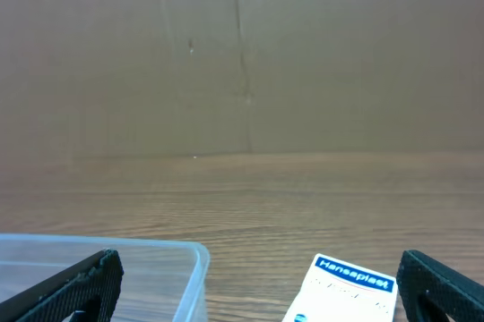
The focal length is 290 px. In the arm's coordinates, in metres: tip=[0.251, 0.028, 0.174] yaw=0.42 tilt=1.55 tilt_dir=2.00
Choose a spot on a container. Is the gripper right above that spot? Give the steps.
Container: at (16, 259)
Where the gripper would land: below the image
Gap right in the image: about -0.246 m
Gap up in the image: about 0.137 m
Image right, in the arm's axes = (cos(yaw), sin(yaw)) = (cos(0.42), sin(0.42)) = (0.913, 0.408)
Image up, in the arm's axes = (-sin(yaw), cos(yaw)) = (-0.408, 0.913)
Move = gap right * image right + gap up * image up = -0.246 * (0.913, 0.408) + 0.137 * (-0.408, 0.913) = (-0.280, 0.025) m
Target = tip + move = (0.251, 0.028) + (-0.280, 0.025) = (-0.029, 0.053) m
Distance to move = sqrt((-0.280)^2 + 0.025^2) = 0.281 m
Lined up (within 0.02 m)? 0.281 >= 0.02, so no
